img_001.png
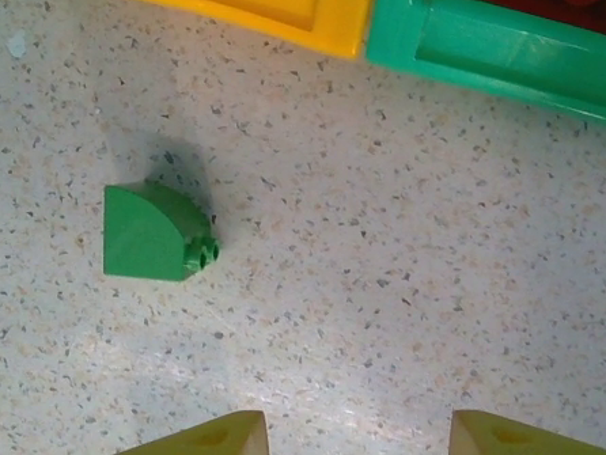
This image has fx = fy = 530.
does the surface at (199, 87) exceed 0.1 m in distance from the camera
yes

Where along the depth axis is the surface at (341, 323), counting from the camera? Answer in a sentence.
Looking through the camera, the surface at (341, 323) is about 0.215 m away.

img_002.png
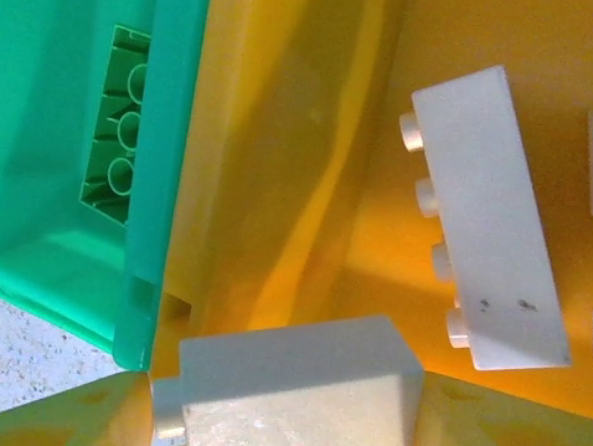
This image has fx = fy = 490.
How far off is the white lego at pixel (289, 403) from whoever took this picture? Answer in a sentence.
The camera sees the white lego at pixel (289, 403) at a depth of 0.082 m.

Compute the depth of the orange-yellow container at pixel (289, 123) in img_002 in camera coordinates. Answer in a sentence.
The orange-yellow container at pixel (289, 123) in img_002 lies at roughly 0.096 m from the camera.

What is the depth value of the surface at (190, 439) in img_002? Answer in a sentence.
Seen from the camera, the surface at (190, 439) in img_002 lies at a depth of 0.082 m.

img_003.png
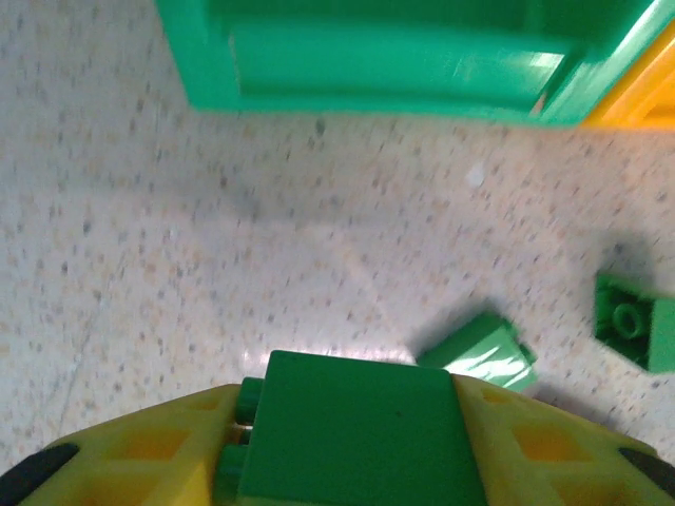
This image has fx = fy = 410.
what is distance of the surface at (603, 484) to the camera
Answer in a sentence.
The z-distance from the camera to the surface at (603, 484) is 0.055 m.

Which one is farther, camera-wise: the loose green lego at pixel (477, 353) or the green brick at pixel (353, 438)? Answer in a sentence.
Between the loose green lego at pixel (477, 353) and the green brick at pixel (353, 438), the greater distance from the camera belongs to the loose green lego.

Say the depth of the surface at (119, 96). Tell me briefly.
The surface at (119, 96) is at a depth of 0.143 m.

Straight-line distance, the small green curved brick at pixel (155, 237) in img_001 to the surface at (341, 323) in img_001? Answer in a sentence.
A string stretched from the small green curved brick at pixel (155, 237) in img_001 to the surface at (341, 323) in img_001 would measure 0.080 m.

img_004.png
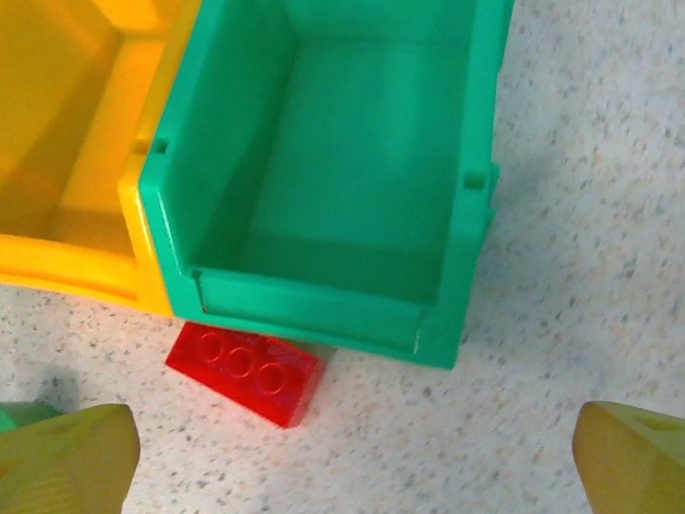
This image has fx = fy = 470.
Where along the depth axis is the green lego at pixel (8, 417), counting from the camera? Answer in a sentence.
The green lego at pixel (8, 417) lies at roughly 0.209 m from the camera.

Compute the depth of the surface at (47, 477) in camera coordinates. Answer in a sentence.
The estimated depth of the surface at (47, 477) from the camera is 0.068 m.

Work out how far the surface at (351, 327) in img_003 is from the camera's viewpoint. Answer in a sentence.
The surface at (351, 327) in img_003 has a depth from the camera of 0.172 m.

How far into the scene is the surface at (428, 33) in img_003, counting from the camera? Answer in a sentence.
Along the camera's viewing axis, the surface at (428, 33) in img_003 is 0.106 m out.

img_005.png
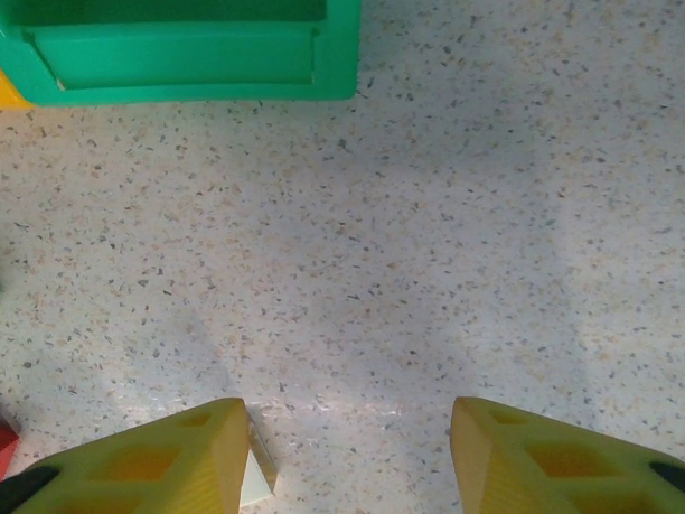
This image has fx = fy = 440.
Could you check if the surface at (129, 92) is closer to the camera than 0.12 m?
no

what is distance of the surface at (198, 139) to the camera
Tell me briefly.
The depth at the surface at (198, 139) is 0.191 m.

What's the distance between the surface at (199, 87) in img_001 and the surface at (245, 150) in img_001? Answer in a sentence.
The 3D distance between the surface at (199, 87) in img_001 and the surface at (245, 150) in img_001 comes to 0.029 m.

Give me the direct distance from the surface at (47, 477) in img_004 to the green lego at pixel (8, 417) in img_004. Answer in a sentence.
Measured in 3D, the distance from the surface at (47, 477) in img_004 to the green lego at pixel (8, 417) in img_004 is 0.180 m.

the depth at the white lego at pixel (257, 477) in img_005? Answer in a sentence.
From where the picture was taken, the white lego at pixel (257, 477) in img_005 is about 0.198 m away.

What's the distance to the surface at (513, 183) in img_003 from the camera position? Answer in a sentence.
The surface at (513, 183) in img_003 is at a depth of 0.163 m.

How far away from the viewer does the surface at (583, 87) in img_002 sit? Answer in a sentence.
The z-distance from the camera to the surface at (583, 87) in img_002 is 0.122 m.

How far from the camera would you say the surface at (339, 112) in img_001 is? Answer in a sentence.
The estimated depth of the surface at (339, 112) in img_001 from the camera is 0.203 m.

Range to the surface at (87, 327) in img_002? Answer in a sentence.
From the look of it, the surface at (87, 327) in img_002 is 0.154 m from the camera.

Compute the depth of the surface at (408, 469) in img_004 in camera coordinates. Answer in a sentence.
The distance between the lens and the surface at (408, 469) in img_004 is 0.199 m.

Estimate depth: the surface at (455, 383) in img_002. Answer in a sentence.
The picture puts the surface at (455, 383) in img_002 at a depth of 0.085 m.

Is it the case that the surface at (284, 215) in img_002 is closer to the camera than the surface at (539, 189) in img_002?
yes

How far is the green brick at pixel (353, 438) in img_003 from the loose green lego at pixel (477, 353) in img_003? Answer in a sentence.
The actual distance between the green brick at pixel (353, 438) in img_003 and the loose green lego at pixel (477, 353) in img_003 is close to 0.105 m.

